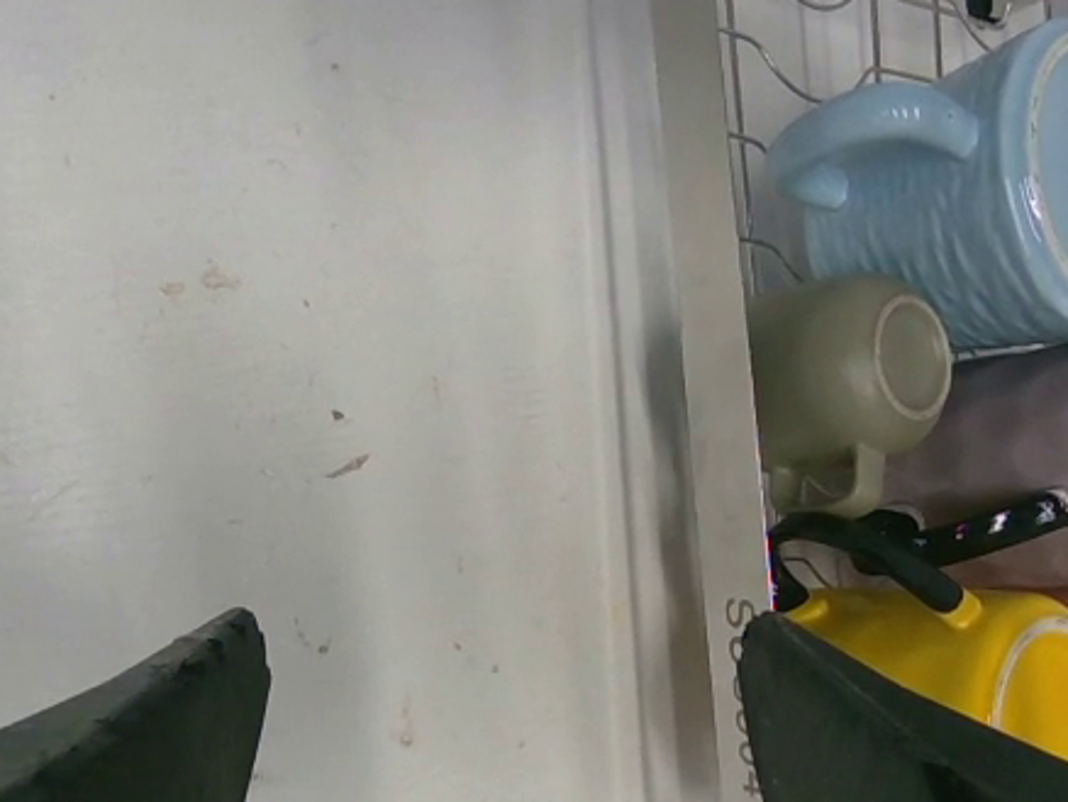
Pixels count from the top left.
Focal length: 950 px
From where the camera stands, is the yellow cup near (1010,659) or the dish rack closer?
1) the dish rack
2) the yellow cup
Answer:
2
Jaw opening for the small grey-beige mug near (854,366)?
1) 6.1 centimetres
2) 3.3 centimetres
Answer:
1
